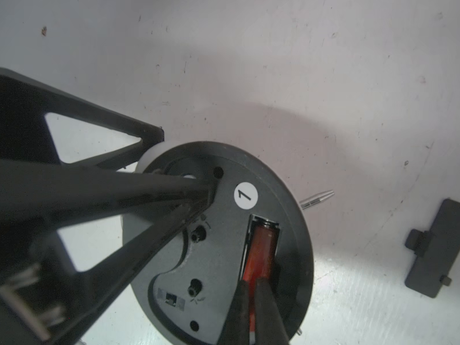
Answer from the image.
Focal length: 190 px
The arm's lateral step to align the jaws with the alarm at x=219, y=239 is 1 cm left.
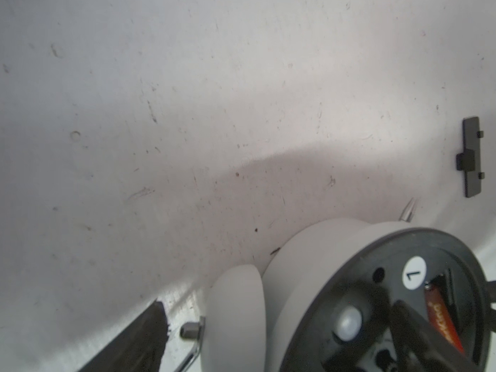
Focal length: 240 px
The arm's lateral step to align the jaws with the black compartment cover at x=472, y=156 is 17 cm right.
